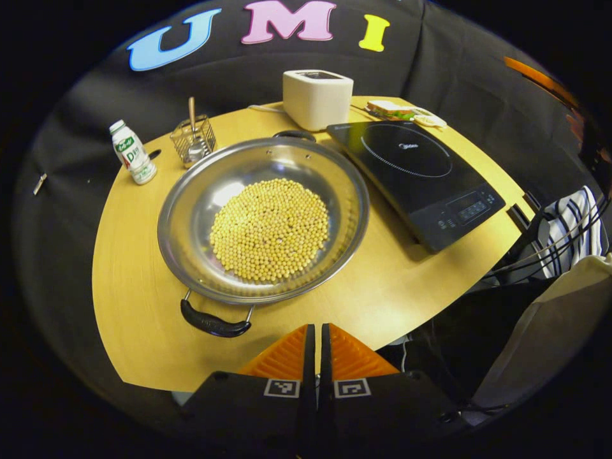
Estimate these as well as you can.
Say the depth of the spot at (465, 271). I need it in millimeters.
About 254 millimeters.
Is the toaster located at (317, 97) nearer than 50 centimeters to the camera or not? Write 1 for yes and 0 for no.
1
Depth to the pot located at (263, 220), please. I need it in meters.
About 0.295 meters.
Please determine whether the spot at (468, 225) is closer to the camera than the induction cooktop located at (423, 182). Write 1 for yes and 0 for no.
1
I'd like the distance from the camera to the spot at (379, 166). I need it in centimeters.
About 31.2 centimeters.
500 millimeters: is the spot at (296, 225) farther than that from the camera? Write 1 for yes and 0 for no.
0
